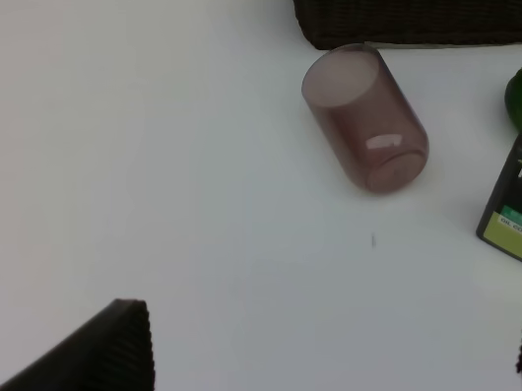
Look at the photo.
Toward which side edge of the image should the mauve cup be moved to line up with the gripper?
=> left
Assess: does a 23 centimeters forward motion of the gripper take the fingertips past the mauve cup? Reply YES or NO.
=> NO
